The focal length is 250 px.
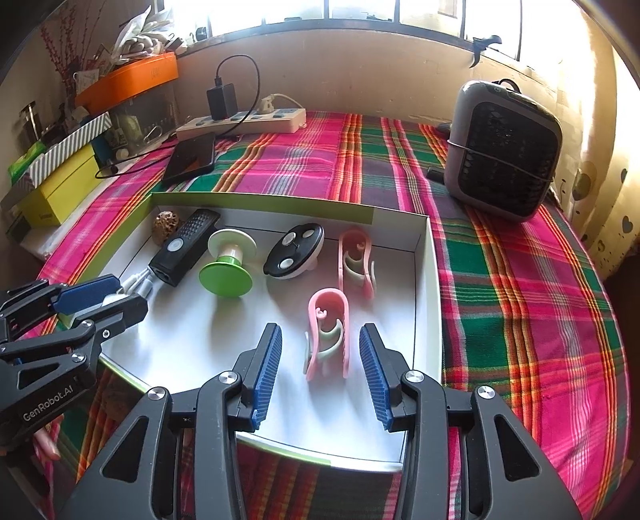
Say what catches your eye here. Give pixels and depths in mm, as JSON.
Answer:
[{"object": "green-and-white spool", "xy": [228, 264], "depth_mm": 131}]

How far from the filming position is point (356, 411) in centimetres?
10.9

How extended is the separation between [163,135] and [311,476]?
2.182 ft

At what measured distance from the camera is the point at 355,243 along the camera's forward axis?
16.1 cm

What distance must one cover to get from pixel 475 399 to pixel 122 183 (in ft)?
1.571

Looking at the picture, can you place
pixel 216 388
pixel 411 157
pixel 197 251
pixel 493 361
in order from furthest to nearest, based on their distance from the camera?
pixel 411 157 → pixel 197 251 → pixel 493 361 → pixel 216 388

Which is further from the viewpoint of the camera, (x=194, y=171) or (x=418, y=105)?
(x=418, y=105)

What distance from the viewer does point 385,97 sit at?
1.328 feet

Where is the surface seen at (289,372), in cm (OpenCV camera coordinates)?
(-1.5, 5.6, 12.3)

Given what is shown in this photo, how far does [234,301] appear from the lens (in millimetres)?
152

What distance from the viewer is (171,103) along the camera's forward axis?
430 mm

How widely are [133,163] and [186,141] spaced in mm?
133

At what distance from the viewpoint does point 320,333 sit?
0.123m

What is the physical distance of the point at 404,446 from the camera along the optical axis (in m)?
0.094

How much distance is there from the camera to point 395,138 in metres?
0.338

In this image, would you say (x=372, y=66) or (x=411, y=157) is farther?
(x=372, y=66)

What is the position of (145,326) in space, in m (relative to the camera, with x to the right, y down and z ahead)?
(-0.122, 0.041, 0.139)
